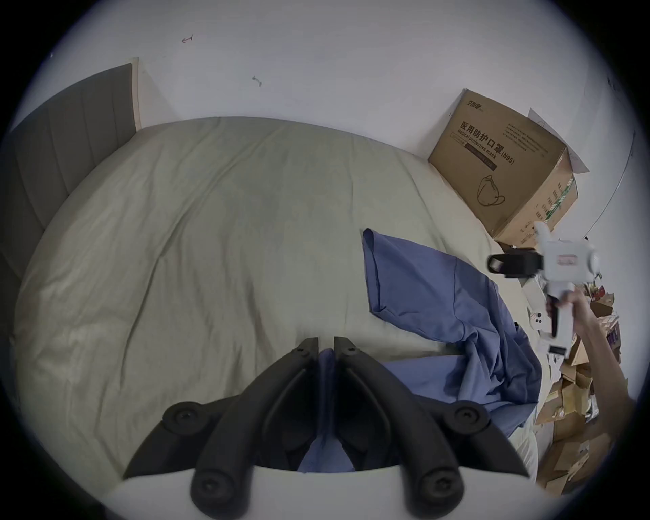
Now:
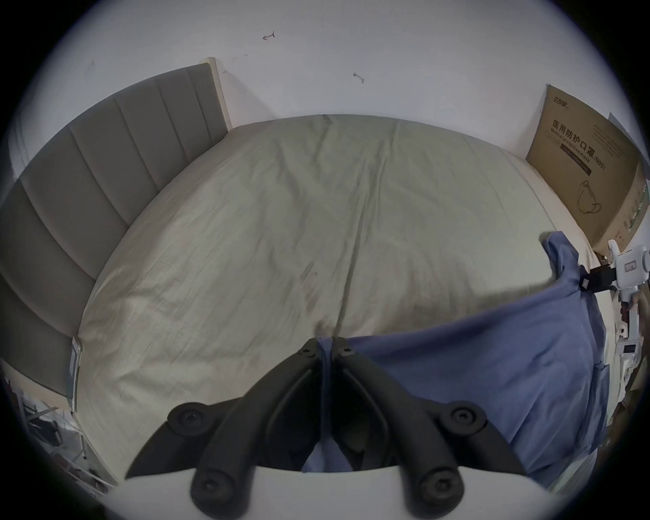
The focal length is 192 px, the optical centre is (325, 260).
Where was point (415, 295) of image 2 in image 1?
[202, 276]
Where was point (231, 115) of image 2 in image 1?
[141, 116]
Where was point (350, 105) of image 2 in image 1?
[246, 107]
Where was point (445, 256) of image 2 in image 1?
[246, 242]
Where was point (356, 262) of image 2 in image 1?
[167, 250]
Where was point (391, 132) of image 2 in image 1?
[270, 133]
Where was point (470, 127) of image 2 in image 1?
[365, 128]
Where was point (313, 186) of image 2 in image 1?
[165, 188]
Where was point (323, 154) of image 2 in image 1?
[189, 157]
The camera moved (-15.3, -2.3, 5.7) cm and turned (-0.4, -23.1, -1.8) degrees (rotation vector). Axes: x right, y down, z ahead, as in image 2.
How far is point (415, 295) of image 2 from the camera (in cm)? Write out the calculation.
Same point in image 1: (202, 276)
Lens distortion: too large to triangulate
Depth by eye ≈ 18.9 cm
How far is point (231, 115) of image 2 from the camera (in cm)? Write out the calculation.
Same point in image 1: (141, 116)
Lens distortion: too large to triangulate
Depth by eye ≈ 65.1 cm
